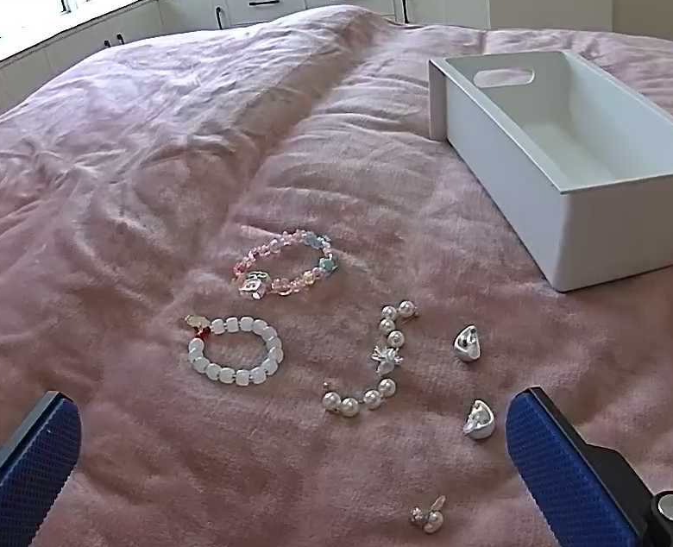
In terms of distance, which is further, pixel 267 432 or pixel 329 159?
pixel 329 159

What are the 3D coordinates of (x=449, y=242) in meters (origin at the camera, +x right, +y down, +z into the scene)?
(0.097, -0.026, 0.444)

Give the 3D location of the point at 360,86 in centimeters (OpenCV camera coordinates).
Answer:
(3.6, -25.8, 70.6)

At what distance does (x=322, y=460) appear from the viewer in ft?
0.993

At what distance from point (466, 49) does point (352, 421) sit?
2.488 ft

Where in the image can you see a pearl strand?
(383, 357)

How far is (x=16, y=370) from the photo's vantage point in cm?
33.0

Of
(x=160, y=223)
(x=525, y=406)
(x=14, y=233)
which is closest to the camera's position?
(x=525, y=406)

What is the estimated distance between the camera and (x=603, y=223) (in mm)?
354

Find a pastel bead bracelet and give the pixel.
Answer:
(285, 263)

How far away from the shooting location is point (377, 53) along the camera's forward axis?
2.786 feet

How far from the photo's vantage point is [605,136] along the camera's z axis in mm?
516

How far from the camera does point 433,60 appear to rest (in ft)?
1.784

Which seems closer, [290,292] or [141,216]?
[290,292]

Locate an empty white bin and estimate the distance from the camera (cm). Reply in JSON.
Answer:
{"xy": [578, 162], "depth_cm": 54.5}

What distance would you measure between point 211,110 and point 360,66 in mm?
297

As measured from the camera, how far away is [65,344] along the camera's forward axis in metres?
0.357

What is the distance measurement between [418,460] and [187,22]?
227.7 cm

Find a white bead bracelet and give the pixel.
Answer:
(235, 349)

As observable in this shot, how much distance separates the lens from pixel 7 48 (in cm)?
157.2

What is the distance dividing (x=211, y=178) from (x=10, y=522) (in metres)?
0.496
